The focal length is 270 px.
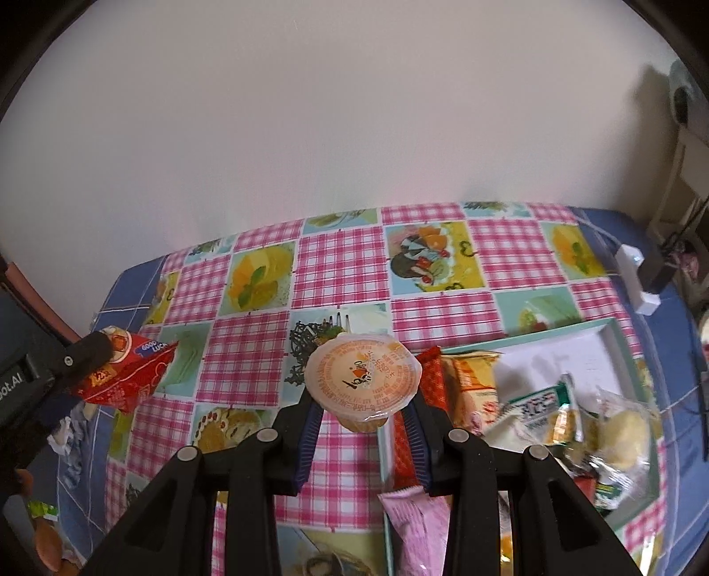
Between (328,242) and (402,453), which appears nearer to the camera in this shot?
(402,453)

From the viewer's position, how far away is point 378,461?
0.224m

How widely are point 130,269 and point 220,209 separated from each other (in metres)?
0.371

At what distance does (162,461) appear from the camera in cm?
24.1

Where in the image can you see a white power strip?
(630,257)

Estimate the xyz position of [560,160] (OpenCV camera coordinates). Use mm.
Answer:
(334, -250, 305)

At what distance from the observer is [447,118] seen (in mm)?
288

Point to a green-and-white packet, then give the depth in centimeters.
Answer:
(543, 408), 18.3 centimeters

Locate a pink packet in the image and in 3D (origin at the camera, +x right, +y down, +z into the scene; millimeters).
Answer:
(421, 519), at (46, 152, 153)

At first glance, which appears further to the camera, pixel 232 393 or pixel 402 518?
pixel 232 393

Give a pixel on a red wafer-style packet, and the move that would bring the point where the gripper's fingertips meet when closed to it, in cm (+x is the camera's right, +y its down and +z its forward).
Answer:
(432, 381), offset (6.2, 2.3, 9.2)

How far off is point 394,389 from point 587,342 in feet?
0.955

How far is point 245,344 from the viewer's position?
0.324 m

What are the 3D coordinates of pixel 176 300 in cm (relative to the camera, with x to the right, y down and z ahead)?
(-32.0, -2.0, 40.1)

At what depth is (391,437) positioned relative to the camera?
224 millimetres

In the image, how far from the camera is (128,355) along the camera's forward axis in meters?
0.114

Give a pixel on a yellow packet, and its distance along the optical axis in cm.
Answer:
[472, 377], 21.1 cm

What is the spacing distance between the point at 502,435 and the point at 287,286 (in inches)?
12.11

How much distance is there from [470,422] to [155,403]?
393 millimetres

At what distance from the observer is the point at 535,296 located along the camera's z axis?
289mm

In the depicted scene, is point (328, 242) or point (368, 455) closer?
point (368, 455)

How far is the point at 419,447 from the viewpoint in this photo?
3.22 inches
